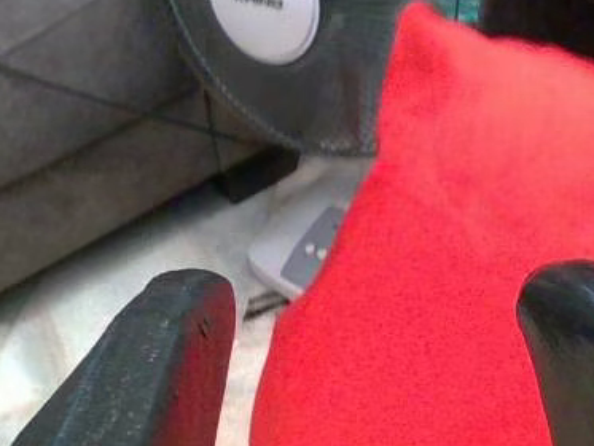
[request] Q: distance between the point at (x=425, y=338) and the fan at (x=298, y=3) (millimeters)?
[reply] around 301 millimeters
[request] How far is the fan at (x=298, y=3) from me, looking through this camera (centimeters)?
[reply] around 49.0 centimeters
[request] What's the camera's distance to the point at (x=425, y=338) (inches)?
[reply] around 11.3 inches
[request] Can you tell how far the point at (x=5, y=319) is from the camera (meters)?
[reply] around 0.839 meters
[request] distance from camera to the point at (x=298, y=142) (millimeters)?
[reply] around 604 millimeters
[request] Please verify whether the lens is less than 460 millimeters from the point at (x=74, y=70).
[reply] no
